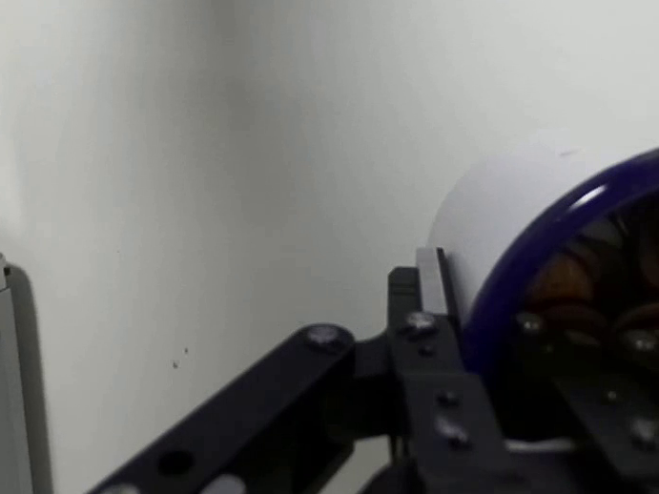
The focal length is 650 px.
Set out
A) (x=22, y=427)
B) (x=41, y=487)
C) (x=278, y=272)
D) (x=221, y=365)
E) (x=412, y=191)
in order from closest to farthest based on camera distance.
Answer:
(x=412, y=191) < (x=278, y=272) < (x=221, y=365) < (x=22, y=427) < (x=41, y=487)

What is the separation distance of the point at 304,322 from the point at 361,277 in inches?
2.04

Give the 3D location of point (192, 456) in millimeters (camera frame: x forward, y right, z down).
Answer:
(95, -20, 30)

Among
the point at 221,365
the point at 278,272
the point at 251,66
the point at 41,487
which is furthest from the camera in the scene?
the point at 41,487

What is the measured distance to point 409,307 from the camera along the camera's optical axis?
0.14 metres

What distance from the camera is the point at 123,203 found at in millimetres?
436

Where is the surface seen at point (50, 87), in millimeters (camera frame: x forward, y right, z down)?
(435, -190, -109)

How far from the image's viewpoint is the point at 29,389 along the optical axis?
0.56m

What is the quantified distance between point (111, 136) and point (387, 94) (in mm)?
198

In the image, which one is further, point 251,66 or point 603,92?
point 251,66

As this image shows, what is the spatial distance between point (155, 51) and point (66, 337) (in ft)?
0.82

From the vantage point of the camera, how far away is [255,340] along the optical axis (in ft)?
1.37

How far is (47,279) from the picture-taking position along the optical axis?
1.639 feet

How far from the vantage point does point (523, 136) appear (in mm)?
300

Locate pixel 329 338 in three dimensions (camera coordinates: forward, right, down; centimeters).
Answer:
(12.3, 0.0, 1.7)

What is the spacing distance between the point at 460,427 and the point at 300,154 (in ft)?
0.91

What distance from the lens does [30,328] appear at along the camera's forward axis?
53.0cm

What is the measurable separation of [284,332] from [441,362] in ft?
0.96

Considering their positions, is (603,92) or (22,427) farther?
(22,427)

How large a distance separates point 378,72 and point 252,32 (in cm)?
7.7

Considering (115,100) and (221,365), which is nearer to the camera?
(115,100)

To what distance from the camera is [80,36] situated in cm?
40.8

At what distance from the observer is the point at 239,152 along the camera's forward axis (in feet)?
1.24
